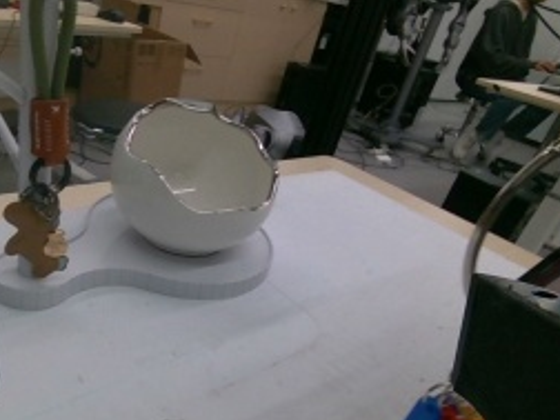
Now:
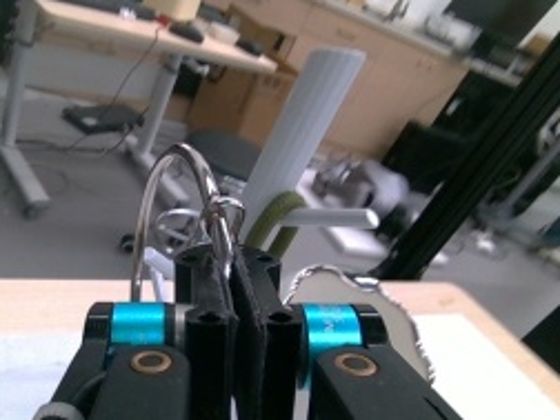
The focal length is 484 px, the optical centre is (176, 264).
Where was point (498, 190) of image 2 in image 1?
[382, 108]
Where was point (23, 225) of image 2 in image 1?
out of view
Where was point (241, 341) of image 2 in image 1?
on the gripper
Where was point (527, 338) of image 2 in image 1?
hidden
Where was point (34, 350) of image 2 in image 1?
out of view
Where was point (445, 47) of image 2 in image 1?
out of view
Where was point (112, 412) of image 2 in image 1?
on the gripper
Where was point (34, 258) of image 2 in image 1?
out of view
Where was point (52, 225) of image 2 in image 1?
out of view
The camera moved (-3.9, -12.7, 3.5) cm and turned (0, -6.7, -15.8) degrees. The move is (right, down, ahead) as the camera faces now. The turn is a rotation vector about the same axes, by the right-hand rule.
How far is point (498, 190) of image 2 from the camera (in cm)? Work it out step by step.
In image 1: (382, 108)
Lens distortion: small
Without the rotation = (382, 108) rotated by (0, 6.7, 15.8) degrees = (490, 172)
Parallax in y = 172 − 190 = -18 px
Pixels from centre = 172 − 264 = -92 px
Depth = (focal length × move down − pixels from centre × move ahead) ÷ parallax = (484 × (-12.7) − (-92) × 3.5) ÷ (-18) = (-6146.8 − (-322)) ÷ (-18) = -5824.8 ÷ (-18) = 323.6 cm
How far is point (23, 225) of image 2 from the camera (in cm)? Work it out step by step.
In image 1: out of view, so can't triangulate
Depth ≈ 152.9 cm
